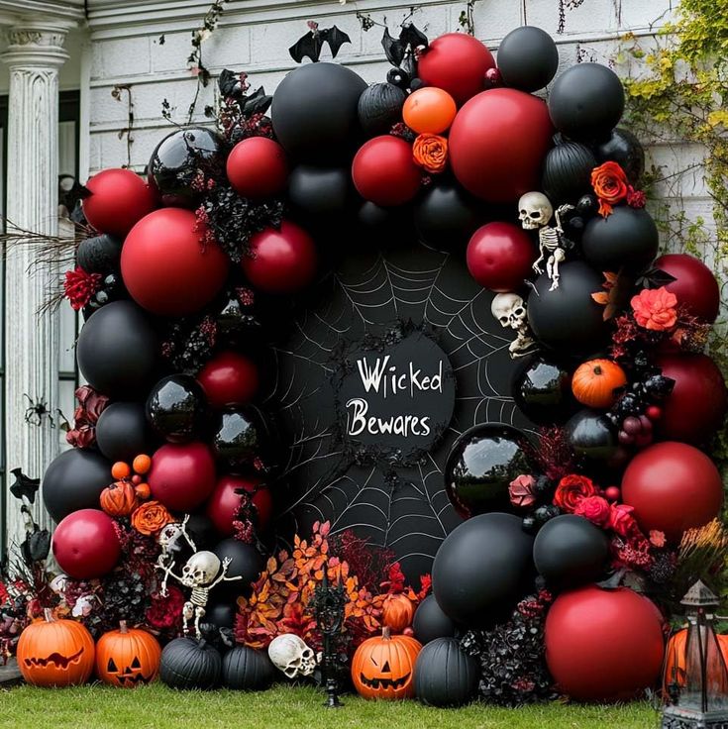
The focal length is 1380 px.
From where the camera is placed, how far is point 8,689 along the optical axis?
22.3 feet

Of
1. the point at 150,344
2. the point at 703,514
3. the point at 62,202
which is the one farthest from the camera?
the point at 62,202

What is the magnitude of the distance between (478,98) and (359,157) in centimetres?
66

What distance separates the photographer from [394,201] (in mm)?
6633

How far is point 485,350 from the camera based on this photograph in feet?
22.4

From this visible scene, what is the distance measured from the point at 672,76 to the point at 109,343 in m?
3.07

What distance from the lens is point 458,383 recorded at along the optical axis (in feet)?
22.5

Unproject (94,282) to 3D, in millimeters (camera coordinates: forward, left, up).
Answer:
(7258, 1420, 431)

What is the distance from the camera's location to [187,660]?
6.56 meters

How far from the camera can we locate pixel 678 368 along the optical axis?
19.9 ft

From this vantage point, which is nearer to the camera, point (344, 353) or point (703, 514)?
point (703, 514)

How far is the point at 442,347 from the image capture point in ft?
22.7

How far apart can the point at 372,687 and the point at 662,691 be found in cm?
136

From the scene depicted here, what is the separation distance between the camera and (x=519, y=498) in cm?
616

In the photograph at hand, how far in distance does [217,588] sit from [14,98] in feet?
10.3

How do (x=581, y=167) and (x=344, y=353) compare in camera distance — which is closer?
(x=581, y=167)

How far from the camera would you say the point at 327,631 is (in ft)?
20.4

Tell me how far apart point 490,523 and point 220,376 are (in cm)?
175

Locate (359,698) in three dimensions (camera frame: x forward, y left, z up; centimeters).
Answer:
(635, 2, -154)

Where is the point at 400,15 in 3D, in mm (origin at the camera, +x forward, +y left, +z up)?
(7273, -194, 1844)

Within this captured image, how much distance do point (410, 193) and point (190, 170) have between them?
3.78 ft

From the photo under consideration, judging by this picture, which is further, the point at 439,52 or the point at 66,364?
the point at 66,364

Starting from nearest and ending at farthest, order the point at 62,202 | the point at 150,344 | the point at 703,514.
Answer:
the point at 703,514, the point at 150,344, the point at 62,202
